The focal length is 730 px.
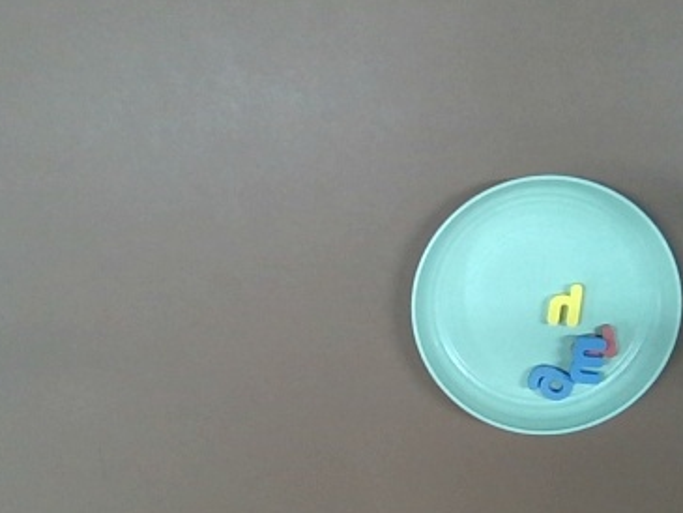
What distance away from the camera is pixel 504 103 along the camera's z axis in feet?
1.791

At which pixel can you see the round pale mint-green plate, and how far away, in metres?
[472,364], 0.574 metres

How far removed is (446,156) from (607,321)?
0.178 meters

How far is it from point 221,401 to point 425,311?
194 millimetres

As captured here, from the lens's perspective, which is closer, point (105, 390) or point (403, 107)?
point (403, 107)

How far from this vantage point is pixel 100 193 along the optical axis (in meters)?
0.608

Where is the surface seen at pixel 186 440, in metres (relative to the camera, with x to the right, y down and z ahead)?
(-0.135, 0.161, 0.629)

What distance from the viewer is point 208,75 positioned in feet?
1.900

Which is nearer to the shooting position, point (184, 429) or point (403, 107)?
point (403, 107)

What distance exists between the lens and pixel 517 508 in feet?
1.932

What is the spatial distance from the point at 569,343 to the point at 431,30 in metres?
0.260

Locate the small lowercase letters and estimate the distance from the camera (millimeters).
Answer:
(582, 349), 544 millimeters

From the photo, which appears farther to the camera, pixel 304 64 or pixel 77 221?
pixel 77 221

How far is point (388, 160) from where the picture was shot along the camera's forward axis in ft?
1.857

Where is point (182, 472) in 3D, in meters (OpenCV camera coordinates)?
(-0.140, 0.191, 0.634)

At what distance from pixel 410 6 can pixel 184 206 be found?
234 millimetres

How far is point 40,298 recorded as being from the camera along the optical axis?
0.631 m

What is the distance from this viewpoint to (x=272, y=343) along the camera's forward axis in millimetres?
603

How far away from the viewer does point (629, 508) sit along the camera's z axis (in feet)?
1.881
